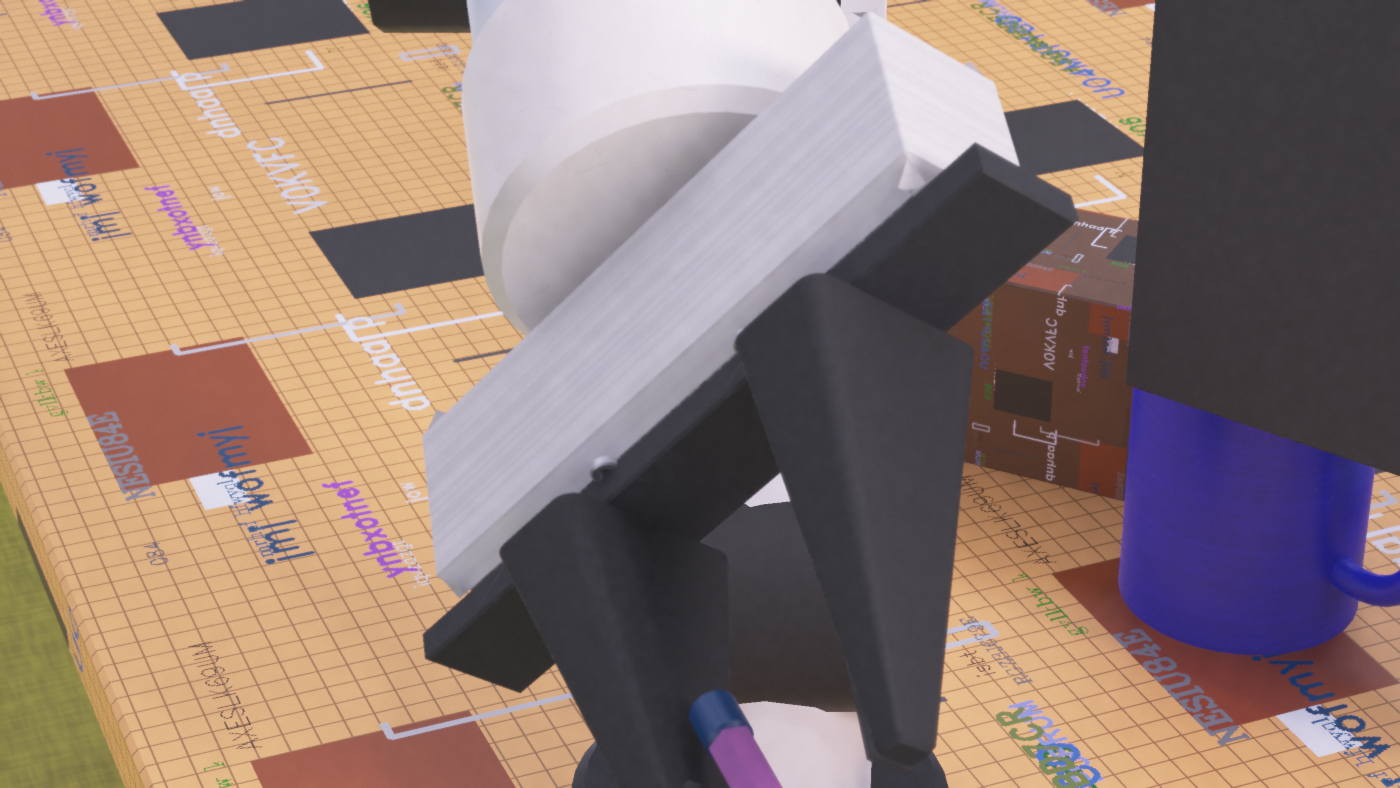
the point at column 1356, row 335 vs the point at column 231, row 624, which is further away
the point at column 231, row 624
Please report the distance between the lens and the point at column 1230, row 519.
887 millimeters
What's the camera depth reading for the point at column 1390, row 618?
927 millimeters
